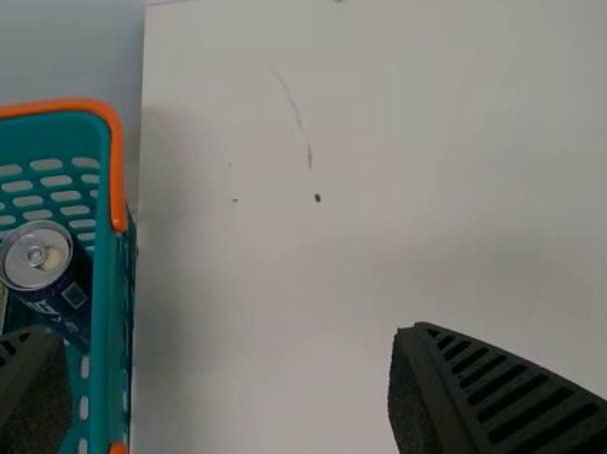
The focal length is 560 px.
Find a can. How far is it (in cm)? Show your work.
Pixel: (43, 266)
Edges: (33, 309), (85, 252)
Apparent size = sqrt((85 - 33)^2 + (309 - 252)^2) = 77 px
True size: about 5.2 cm
Depth = focal length * true size / apparent size = 560 * 5.2 / 77 = 37.8 cm
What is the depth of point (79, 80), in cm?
55.5
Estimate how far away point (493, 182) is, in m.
0.380
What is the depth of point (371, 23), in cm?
45.4
